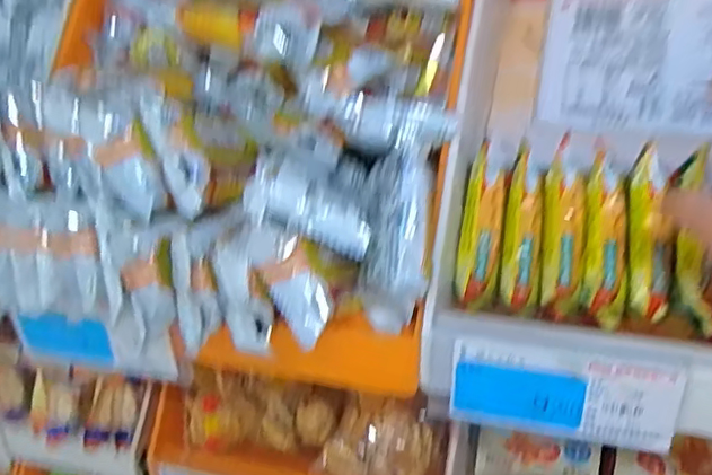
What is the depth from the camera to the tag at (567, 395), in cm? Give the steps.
Edge pixels: (452, 380), (680, 410)
Real size parallel to the image plane: about 9.5 cm
Size in the image = sqrt((680 - 452)^2 + (410 - 380)^2) = 230 px
Focal length: about 660 px
Distance = focal length * real size / size in the image = 660 * 9.5 / 230 = 27.3 cm
